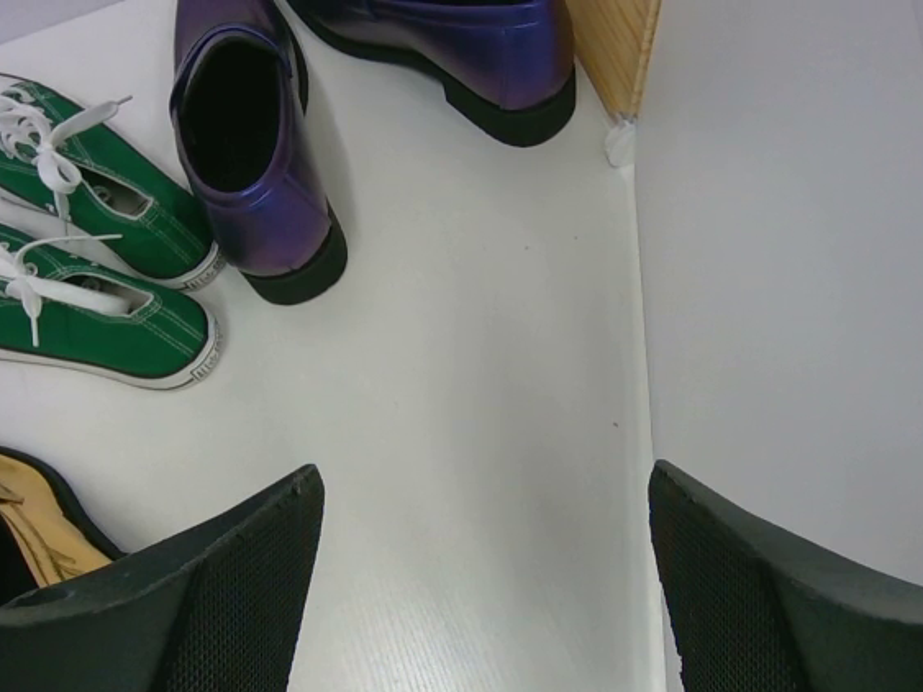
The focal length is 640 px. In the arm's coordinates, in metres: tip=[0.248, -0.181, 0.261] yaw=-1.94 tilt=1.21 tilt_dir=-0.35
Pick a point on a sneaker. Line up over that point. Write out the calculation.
Sneaker: at (36, 304)
Where the gripper would land: (509, 562)
Offset right in the image ≈ -0.277 m
Offset up in the image ≈ 0.145 m
Image right, in the arm's axes = (cos(yaw), sin(yaw)) = (cos(-1.94), sin(-1.94)) = (-0.361, -0.933)
Image up, in the arm's axes = (-sin(yaw), cos(yaw)) = (0.933, -0.361)
Move = offset right * image right + offset up * image up = -0.277 * (-0.361, -0.933) + 0.145 * (0.933, -0.361) = (0.235, 0.206) m
New position = tip + move = (0.248, -0.181) + (0.235, 0.206) = (0.483, 0.025) m
Length of the move = sqrt(0.235^2 + 0.206^2) = 0.313 m
Lined up before the move (within 0.02 m)? 0.313 >= 0.02, so no
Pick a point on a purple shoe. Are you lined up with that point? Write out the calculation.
Purple shoe: at (240, 89)
Where the gripper would land: (509, 562)
Offset right in the image ≈ -0.166 m
Offset up in the image ≈ 0.287 m
Image right, in the arm's axes = (cos(yaw), sin(yaw)) = (cos(-1.94), sin(-1.94)) = (-0.361, -0.933)
Image up, in the arm's axes = (-sin(yaw), cos(yaw)) = (0.933, -0.361)
Move = offset right * image right + offset up * image up = -0.166 * (-0.361, -0.933) + 0.287 * (0.933, -0.361) = (0.328, 0.051) m
New position = tip + move = (0.248, -0.181) + (0.328, 0.051) = (0.576, -0.130) m
Length of the move = sqrt(0.328^2 + 0.051^2) = 0.332 m
Lined up (within 0.02 m)? 0.332 >= 0.02, so no
